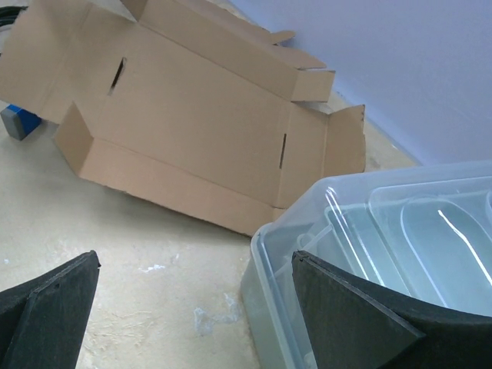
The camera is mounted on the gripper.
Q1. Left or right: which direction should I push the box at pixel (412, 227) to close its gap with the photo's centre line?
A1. left

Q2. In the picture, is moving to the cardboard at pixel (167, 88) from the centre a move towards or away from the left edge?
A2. towards

